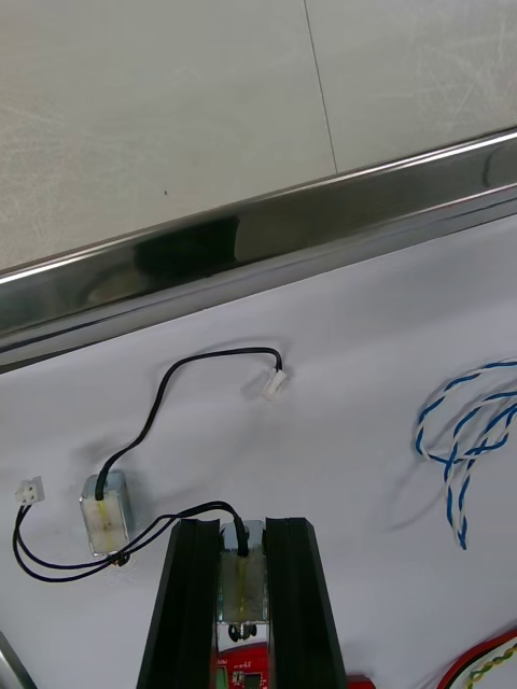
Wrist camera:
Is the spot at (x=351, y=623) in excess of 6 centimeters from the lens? Yes.
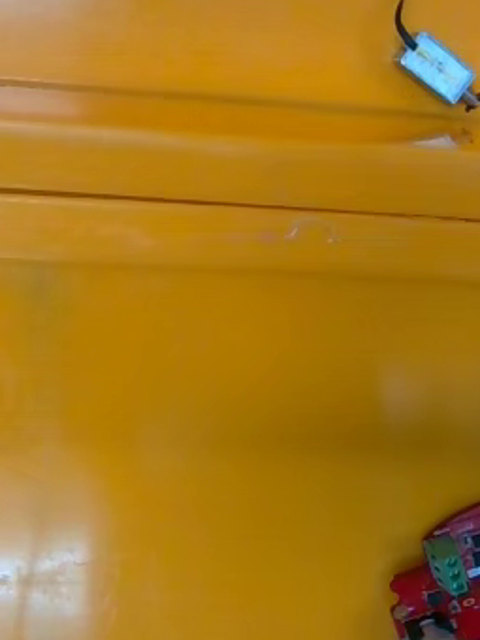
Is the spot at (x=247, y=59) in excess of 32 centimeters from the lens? No.
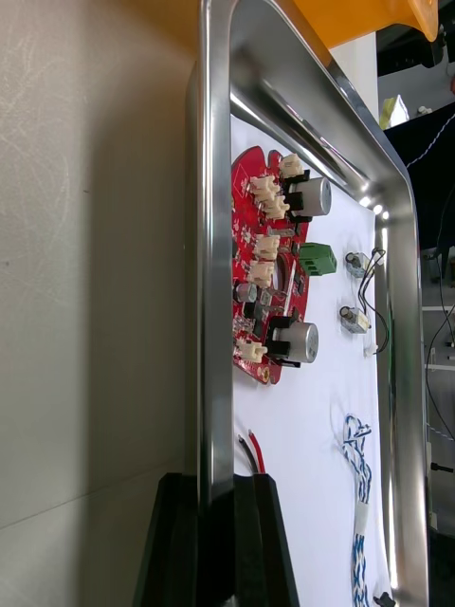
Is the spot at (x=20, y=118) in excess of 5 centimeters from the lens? Yes.
